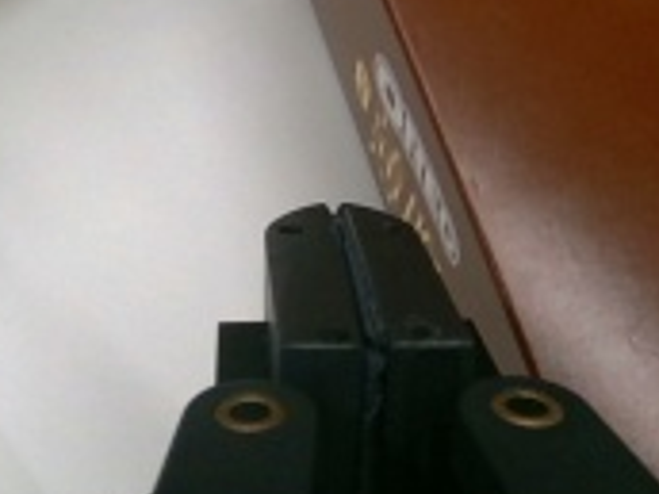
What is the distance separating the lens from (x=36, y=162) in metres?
0.185

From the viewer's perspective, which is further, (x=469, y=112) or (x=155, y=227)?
(x=155, y=227)

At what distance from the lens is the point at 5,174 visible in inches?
7.23

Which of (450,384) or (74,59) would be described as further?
(74,59)

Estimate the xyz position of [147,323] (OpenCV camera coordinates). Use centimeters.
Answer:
(-3.9, 1.6, 17.6)

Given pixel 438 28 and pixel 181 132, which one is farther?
pixel 181 132

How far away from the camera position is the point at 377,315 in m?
0.082

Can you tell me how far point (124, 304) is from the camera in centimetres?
17.7

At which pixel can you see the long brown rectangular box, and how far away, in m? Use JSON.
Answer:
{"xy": [580, 116], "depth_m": 0.134}

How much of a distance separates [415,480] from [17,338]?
0.390ft

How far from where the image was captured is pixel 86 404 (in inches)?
6.68

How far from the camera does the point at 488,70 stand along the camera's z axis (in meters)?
0.136

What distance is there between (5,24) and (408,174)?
10.9 cm

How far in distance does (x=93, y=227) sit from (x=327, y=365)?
0.385 ft

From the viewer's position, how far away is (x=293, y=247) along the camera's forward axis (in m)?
0.097

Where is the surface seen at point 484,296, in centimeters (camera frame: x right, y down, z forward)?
(2.4, 0.8, 13.1)

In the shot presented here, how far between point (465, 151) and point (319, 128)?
6.7 centimetres

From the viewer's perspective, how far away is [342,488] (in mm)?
79
